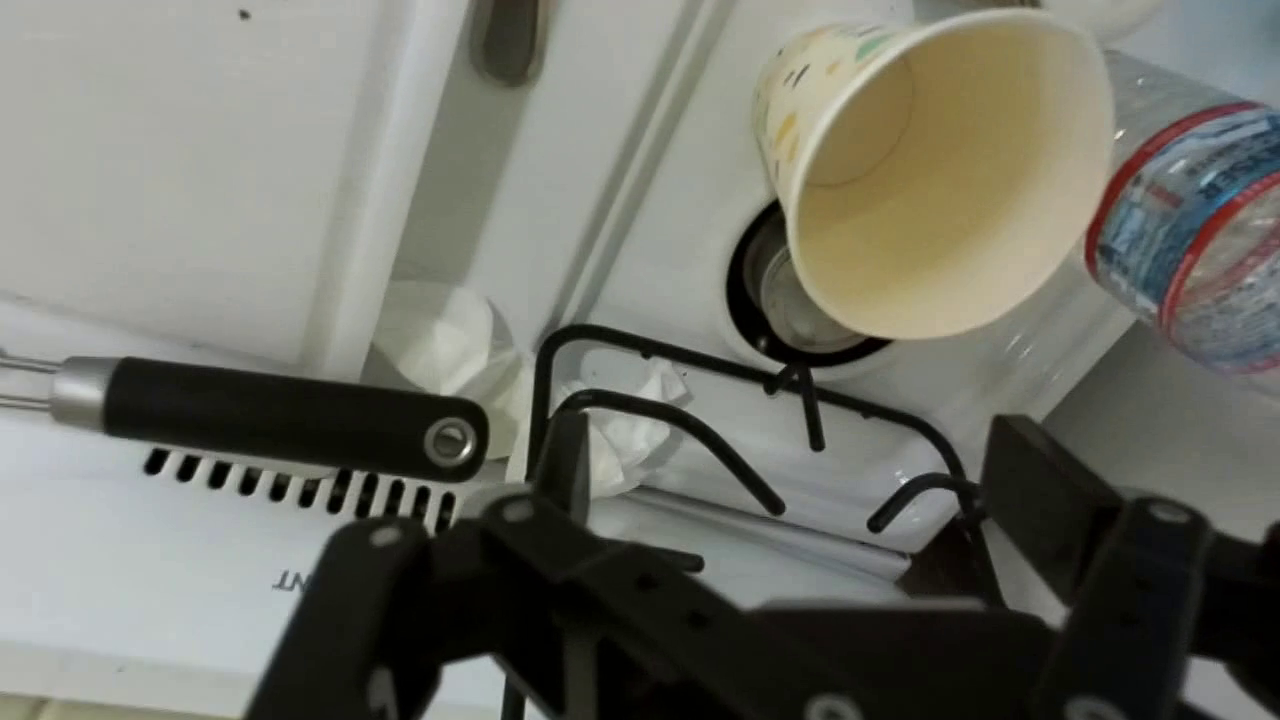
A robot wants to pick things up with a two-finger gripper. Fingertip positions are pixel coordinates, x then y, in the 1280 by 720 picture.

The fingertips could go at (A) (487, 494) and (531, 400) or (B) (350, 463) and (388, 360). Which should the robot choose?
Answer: B

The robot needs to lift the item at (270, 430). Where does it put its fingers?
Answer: [[219, 460], [273, 312]]

